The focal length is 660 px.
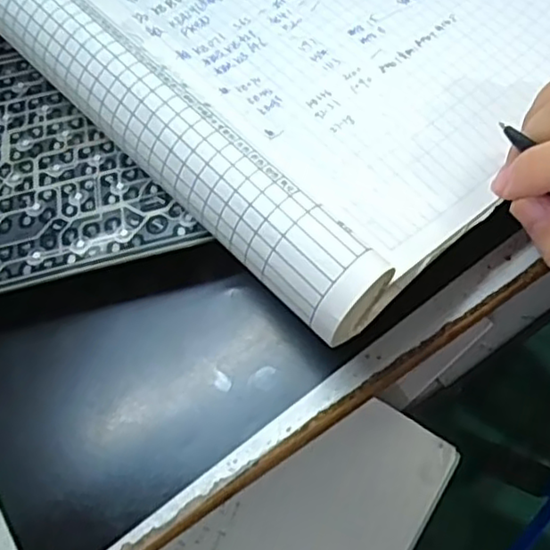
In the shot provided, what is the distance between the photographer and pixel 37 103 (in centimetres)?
33.6

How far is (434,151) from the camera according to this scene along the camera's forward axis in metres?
0.282

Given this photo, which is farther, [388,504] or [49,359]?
[388,504]

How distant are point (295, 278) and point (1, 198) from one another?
15.7 cm

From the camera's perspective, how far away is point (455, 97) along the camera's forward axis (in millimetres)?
290

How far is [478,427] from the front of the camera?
106.7 cm

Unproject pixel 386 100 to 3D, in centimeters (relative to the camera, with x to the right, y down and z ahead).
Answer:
(5.1, -8.0, 29.2)

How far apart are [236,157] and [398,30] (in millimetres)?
118

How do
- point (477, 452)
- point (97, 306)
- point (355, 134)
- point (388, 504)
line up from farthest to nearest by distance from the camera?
point (477, 452) > point (388, 504) > point (97, 306) > point (355, 134)

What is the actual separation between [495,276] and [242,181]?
0.404 feet

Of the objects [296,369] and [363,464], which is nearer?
[296,369]

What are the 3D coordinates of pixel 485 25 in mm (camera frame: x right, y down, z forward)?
(106, -125, 308)

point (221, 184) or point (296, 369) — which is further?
point (296, 369)

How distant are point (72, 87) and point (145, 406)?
14.2cm

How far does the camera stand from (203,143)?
26.1 cm

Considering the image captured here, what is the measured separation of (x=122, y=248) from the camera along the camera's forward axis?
29.5 cm

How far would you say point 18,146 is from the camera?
328mm

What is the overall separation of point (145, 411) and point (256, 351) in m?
0.052

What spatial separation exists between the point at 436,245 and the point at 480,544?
2.879 feet

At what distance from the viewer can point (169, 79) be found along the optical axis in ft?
0.920

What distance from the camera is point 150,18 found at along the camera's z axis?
331 mm

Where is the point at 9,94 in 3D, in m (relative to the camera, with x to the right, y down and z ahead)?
(-0.134, -0.093, 0.343)

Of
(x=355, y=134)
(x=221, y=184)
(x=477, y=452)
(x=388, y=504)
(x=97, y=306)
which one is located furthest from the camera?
(x=477, y=452)
